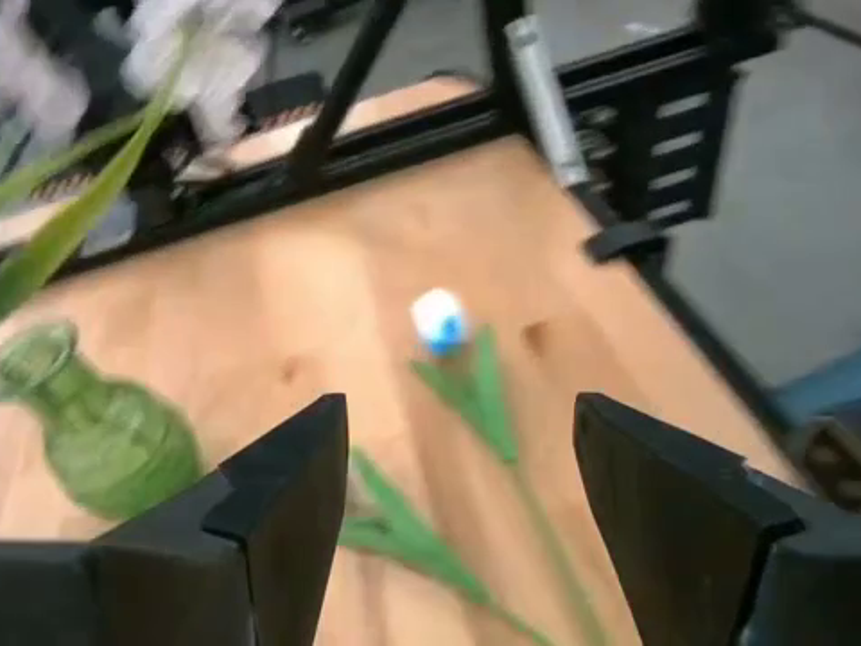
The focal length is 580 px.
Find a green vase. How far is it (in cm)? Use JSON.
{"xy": [90, 422], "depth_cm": 31.1}
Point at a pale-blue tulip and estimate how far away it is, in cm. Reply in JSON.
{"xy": [440, 323], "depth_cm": 38.4}
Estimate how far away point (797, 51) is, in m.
2.14
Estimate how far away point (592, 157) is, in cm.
62.5
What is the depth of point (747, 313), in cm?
138.0
